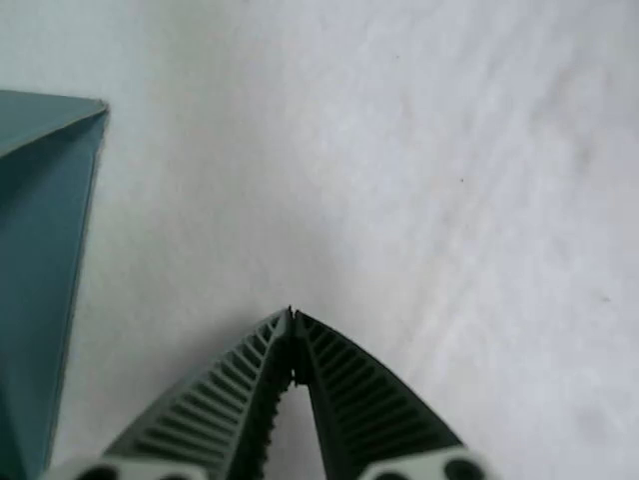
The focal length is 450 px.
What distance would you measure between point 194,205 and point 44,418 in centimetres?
9.3

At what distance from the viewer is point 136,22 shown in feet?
0.531

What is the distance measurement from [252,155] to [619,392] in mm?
126

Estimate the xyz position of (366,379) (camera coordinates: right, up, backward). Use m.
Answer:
(0.010, -0.031, -0.099)

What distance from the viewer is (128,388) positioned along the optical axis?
157mm

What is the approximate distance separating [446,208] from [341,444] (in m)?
0.075

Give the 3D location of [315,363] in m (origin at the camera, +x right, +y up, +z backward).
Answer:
(-0.001, -0.029, -0.105)

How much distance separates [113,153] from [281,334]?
3.82 inches

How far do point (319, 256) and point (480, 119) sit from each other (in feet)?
0.204

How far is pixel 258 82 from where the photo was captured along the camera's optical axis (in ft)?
0.489

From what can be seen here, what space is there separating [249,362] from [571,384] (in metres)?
0.087

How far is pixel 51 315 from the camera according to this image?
161mm

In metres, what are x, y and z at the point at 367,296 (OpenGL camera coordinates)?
(0.014, -0.017, -0.137)

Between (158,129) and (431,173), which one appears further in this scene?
(158,129)

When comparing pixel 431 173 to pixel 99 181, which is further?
pixel 99 181

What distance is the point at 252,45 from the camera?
15.0cm

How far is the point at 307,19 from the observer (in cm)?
14.6

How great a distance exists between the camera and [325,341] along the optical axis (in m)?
0.113

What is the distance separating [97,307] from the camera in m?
0.162

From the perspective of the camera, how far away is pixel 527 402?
12.5cm
